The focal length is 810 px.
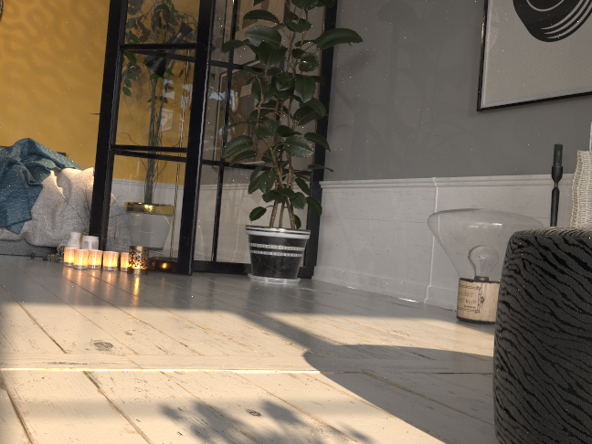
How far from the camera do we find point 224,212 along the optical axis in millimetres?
4708

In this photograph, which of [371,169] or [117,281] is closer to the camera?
[117,281]

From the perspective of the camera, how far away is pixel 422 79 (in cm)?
409

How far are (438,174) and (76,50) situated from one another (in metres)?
4.14

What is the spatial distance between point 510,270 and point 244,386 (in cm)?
59

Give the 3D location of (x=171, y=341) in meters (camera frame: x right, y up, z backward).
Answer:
(-0.31, -0.30, -2.02)

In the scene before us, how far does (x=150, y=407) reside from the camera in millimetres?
1313

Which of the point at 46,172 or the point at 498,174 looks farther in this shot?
the point at 46,172

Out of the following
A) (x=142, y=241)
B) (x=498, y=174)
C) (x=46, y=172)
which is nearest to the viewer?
(x=498, y=174)

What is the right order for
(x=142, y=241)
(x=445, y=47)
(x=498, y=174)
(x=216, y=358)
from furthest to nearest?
(x=142, y=241) > (x=445, y=47) > (x=498, y=174) > (x=216, y=358)

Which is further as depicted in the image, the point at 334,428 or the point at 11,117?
the point at 11,117

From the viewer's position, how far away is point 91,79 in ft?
22.8

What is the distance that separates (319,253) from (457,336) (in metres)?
2.33

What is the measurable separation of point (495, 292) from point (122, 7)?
101 inches

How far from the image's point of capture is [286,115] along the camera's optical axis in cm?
444

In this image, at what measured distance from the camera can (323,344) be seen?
2199 mm

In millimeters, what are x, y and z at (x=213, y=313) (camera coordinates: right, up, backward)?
(-274, -303, -2672)

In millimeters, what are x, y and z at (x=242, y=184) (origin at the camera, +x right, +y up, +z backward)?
(-316, 224, -4754)

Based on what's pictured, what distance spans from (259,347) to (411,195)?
2.21m

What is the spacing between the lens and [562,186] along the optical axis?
319cm

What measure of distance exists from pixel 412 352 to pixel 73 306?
1066 millimetres

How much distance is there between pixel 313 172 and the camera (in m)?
4.94

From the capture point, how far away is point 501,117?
3542 mm
